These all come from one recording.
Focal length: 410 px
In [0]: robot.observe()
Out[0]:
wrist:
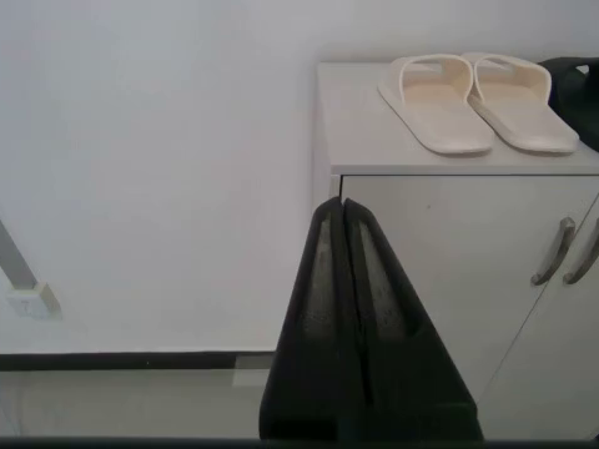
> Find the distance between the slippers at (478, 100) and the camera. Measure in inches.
15.9 in
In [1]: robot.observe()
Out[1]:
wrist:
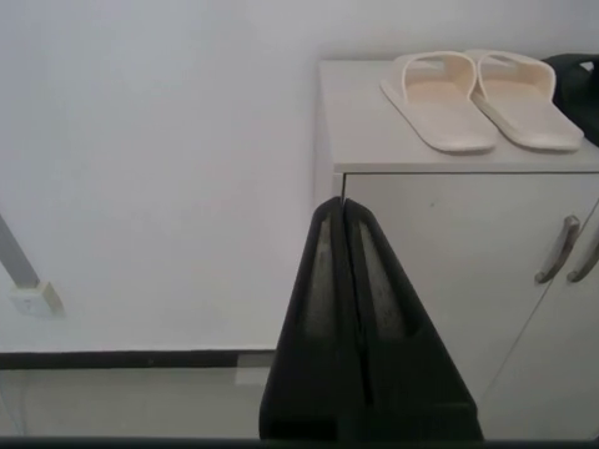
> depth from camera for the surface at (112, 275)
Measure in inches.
30.5 in
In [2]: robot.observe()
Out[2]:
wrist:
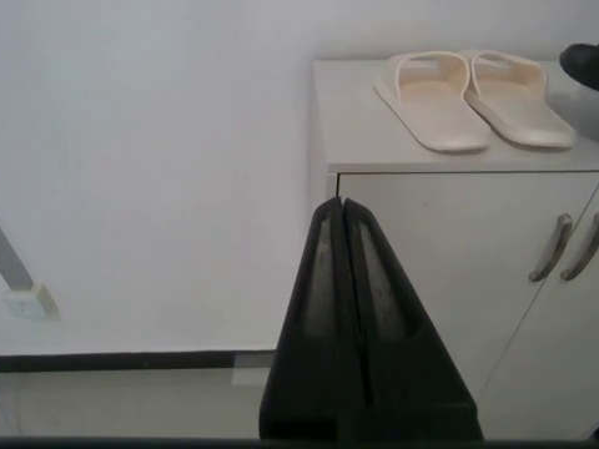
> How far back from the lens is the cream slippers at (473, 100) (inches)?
15.8 in
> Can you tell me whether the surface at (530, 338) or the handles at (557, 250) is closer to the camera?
The handles at (557, 250)
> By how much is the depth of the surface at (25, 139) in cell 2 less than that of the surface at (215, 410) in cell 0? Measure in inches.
11.9 in
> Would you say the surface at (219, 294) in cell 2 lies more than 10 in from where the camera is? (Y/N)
Y
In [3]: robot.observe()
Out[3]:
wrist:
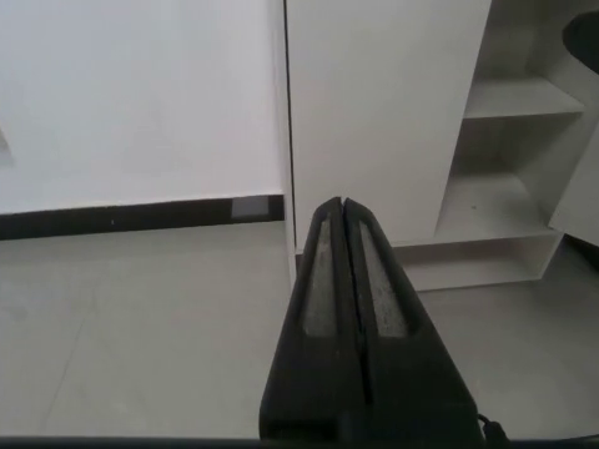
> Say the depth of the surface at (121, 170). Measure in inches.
32.1 in
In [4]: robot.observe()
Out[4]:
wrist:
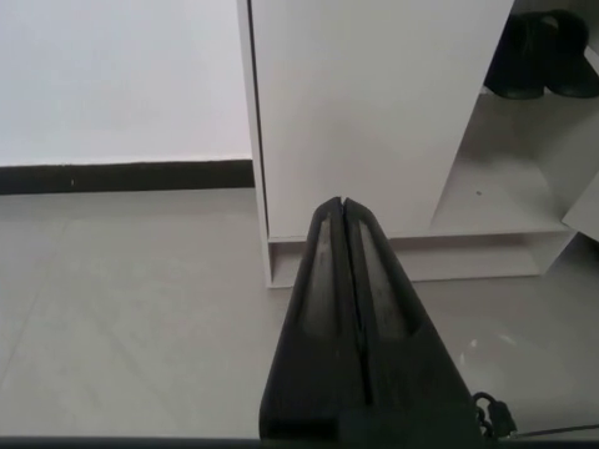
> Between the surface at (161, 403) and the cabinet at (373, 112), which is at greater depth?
The surface at (161, 403)
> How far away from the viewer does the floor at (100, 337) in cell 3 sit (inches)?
27.9 in
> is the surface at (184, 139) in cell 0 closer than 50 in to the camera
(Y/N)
Y
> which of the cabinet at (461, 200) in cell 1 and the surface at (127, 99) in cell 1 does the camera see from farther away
The surface at (127, 99) in cell 1
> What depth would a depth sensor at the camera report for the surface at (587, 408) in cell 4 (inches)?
23.0 in
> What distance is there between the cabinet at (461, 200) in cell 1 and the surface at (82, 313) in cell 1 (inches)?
31.1 in
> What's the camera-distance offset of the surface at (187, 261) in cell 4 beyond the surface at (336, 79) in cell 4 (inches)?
12.3 in
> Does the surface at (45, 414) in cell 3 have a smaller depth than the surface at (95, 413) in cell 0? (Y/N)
Y
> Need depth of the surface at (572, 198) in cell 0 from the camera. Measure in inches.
14.3 in
